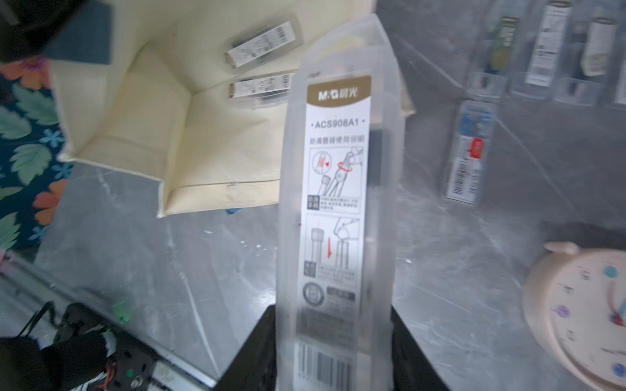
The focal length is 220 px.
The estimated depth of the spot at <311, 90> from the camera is 8.0 centimeters.
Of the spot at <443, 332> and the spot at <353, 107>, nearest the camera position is the spot at <353, 107>.
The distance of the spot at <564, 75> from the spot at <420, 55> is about 17.0 centimeters.
